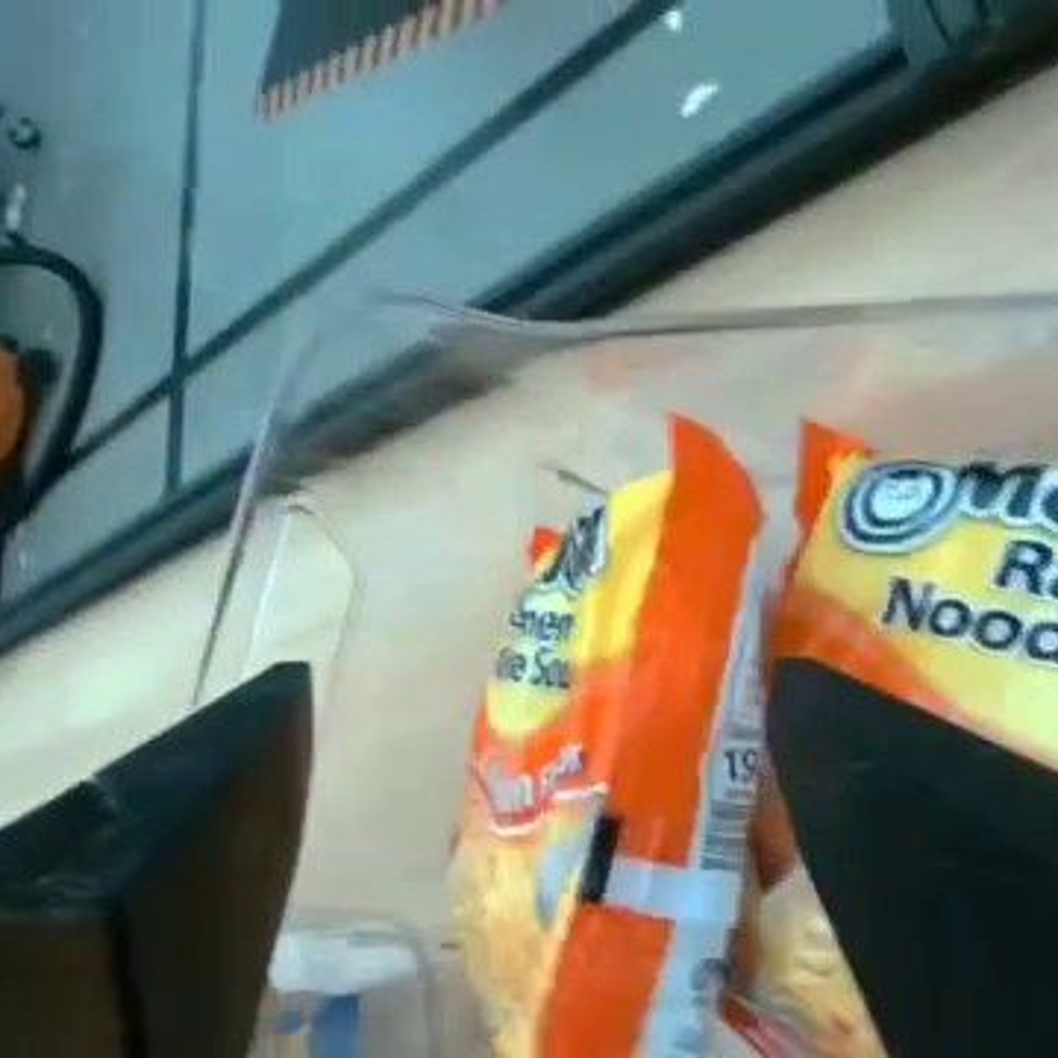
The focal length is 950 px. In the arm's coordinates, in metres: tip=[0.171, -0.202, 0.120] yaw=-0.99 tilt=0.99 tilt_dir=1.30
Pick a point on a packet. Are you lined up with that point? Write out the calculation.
Packet: pixel (601, 839)
Where the gripper would land, going straight down: (689, 720)
Offset right in the picture ≈ -0.013 m
Offset up in the picture ≈ -0.015 m
Picture right, in the arm's axes = (cos(yaw), sin(yaw)) = (cos(-0.99), sin(-0.99)) = (0.549, -0.836)
Picture up, in the arm's axes = (-sin(yaw), cos(yaw)) = (0.836, 0.549)
Move = offset right · picture right + offset up · picture up = -0.013 · (0.549, -0.836) + (-0.015) · (0.836, 0.549) = (-0.020, 0.003) m
Target = tip + move = (0.171, -0.202) + (-0.020, 0.003) = (0.151, -0.199) m
Distance to move = √((-0.020)² + 0.003²) = 0.02022 m
Lined up (within 0.02 m)? 0.02022 ≥ 0.02, so no
